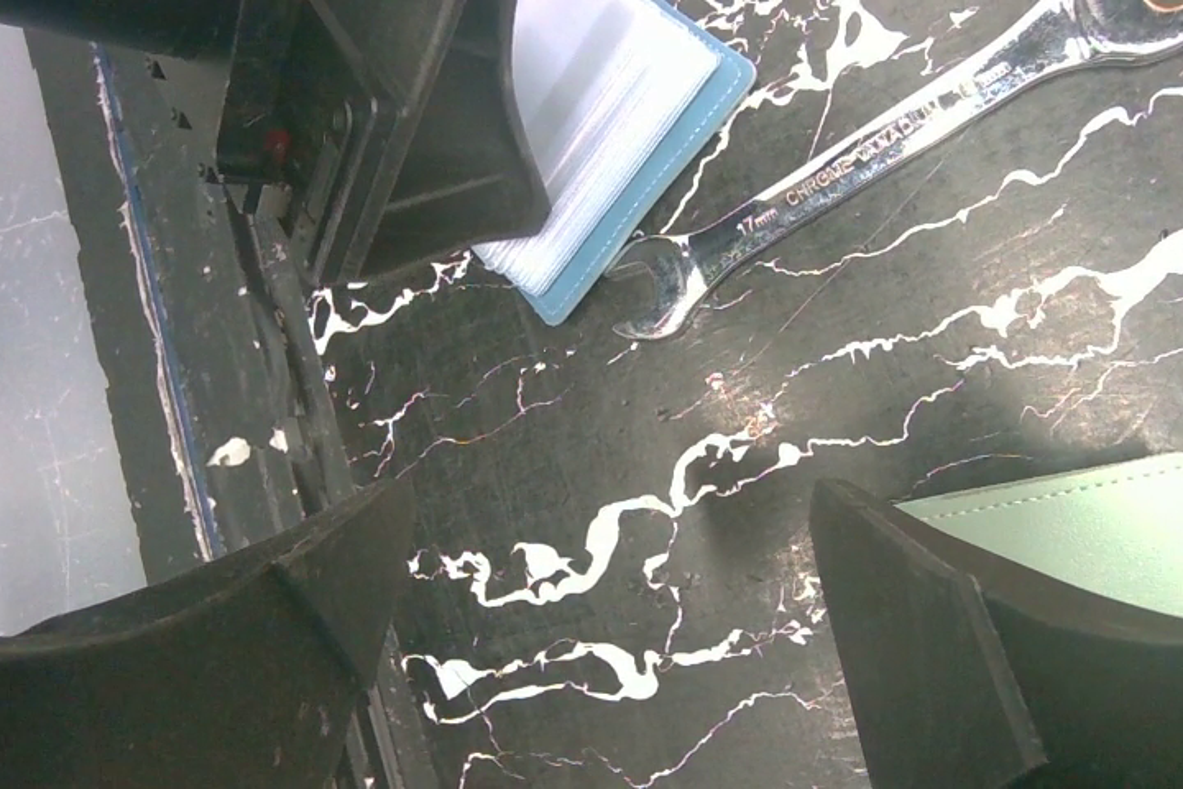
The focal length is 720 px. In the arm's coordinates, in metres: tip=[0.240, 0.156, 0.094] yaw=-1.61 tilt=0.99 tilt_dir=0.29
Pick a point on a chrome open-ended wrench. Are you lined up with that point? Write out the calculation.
Chrome open-ended wrench: pixel (1075, 33)
Where the gripper would land if lowered straight down: (726, 472)
Error right in the picture ≈ 0.097 m
Error up in the picture ≈ 0.115 m
Picture right, in the arm's axes = (cos(yaw), sin(yaw)) = (cos(-1.61), sin(-1.61)) = (-0.039, -0.999)
Picture up, in the arm's axes = (-sin(yaw), cos(yaw)) = (0.999, -0.039)
Move = error right · picture right + error up · picture up = 0.097 · (-0.039, -0.999) + 0.115 · (0.999, -0.039) = (0.111, -0.101) m
Target = tip + move = (0.240, 0.156) + (0.111, -0.101) = (0.351, 0.055) m
Length of the move = √(0.111² + (-0.101)²) = 0.150 m
Lined up (within 0.02 m)? 0.150 ≥ 0.02, so no
